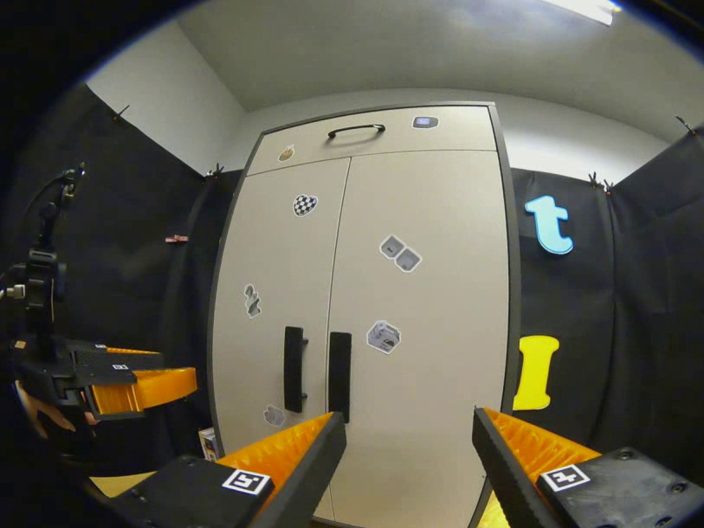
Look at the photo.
Query: distance from point <554, 412> to the small box located at <208, 442> in cm?
Result: 105.1 cm
Query: point <260, 104> or point <359, 292> nearer to camera
Result: Point <359, 292>
Query: Answer this for the image: the small box located at <208, 442> closer to the camera than point <227, 122>? Write 1 for yes and 0 for no.
Result: 1
Query: how far between point <227, 122> and point <359, 292>
(in cm)
Result: 212.7 cm
Query: What is the distance between the camera and point <309, 310> in cm?
Result: 40.6 cm
Query: Estimate the distance from the camera to point <527, 189>. (in cm)
Result: 92.7 cm
